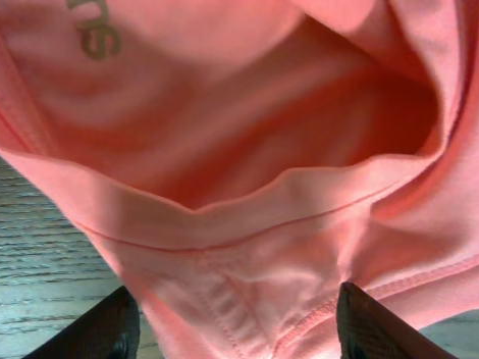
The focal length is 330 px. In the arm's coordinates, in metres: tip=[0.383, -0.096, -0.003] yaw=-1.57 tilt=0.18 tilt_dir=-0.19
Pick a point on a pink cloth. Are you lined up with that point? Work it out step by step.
Pink cloth: at (283, 147)
Spot straight below the gripper: (236, 301)
Error right in the image ≈ 0.012 m
Error up in the image ≈ 0.045 m
Image right, in the arm's axes = (cos(yaw), sin(yaw)) = (cos(-1.57), sin(-1.57)) = (0.001, -1.000)
Image up, in the arm's axes = (-sin(yaw), cos(yaw)) = (1.000, 0.001)
Move = error right * image right + error up * image up = 0.012 * (0.001, -1.000) + 0.045 * (1.000, 0.001) = (0.045, -0.012) m
Target = tip + move = (0.383, -0.096) + (0.045, -0.012) = (0.428, -0.108) m
Distance to move = sqrt(0.045^2 + (-0.012)^2) = 0.047 m
Lined up (within 0.02 m)? 0.047 >= 0.02, so no
